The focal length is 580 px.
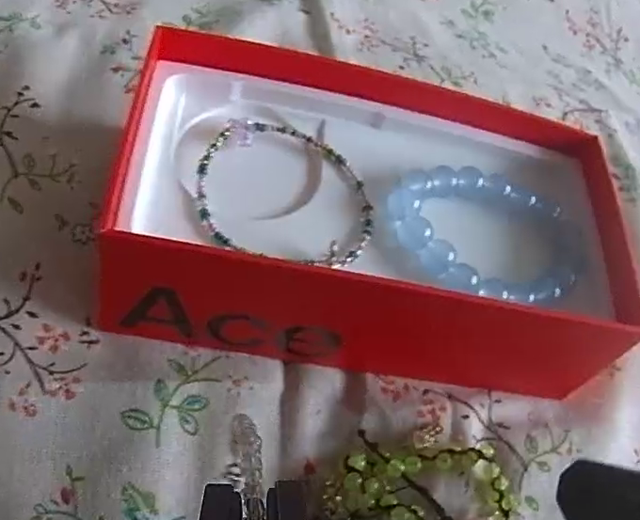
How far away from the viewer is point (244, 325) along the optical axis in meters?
0.218

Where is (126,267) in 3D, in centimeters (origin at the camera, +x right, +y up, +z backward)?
(-5.5, -0.2, -19.2)

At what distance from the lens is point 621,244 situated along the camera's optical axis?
0.780 ft

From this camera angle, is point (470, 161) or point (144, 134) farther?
point (470, 161)

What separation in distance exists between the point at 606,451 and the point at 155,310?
178mm

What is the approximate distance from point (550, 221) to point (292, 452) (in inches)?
5.01

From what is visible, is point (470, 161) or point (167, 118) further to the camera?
point (470, 161)

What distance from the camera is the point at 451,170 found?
24.8 centimetres

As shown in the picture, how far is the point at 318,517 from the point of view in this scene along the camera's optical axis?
0.209 m

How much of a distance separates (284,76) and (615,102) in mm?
268

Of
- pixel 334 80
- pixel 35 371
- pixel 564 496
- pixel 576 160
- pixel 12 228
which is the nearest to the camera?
pixel 564 496

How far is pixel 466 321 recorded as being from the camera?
209 millimetres

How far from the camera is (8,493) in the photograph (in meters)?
0.180

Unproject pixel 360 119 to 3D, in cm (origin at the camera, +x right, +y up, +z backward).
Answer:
(1.5, 5.3, -25.6)

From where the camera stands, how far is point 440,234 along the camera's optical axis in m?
0.239

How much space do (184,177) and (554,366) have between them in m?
0.142

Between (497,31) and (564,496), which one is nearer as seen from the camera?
(564,496)

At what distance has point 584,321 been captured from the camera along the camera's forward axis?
0.208 m

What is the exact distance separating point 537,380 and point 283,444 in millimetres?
96

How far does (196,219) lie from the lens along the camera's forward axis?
21.6 centimetres

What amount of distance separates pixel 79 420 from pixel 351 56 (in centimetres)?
21.8

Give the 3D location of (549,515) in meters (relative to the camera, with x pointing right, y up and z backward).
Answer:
(0.083, -0.090, -0.227)

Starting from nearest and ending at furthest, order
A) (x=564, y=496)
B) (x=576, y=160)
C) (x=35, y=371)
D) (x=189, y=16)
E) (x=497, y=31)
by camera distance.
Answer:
1. (x=564, y=496)
2. (x=35, y=371)
3. (x=576, y=160)
4. (x=189, y=16)
5. (x=497, y=31)
